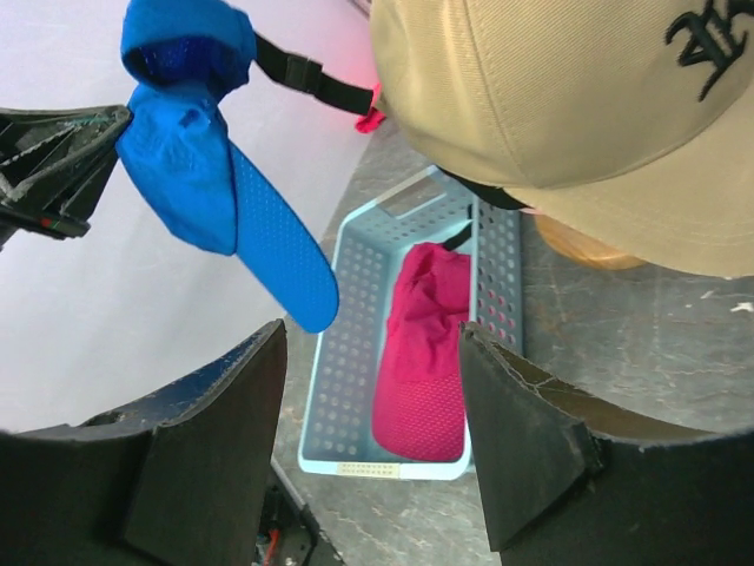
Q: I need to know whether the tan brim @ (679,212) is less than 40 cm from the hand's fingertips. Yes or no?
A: yes
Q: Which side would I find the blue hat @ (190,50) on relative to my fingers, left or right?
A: left
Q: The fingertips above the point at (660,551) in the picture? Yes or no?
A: yes
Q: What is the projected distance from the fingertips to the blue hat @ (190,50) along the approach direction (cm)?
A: 20.2
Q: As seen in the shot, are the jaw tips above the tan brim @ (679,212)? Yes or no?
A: no
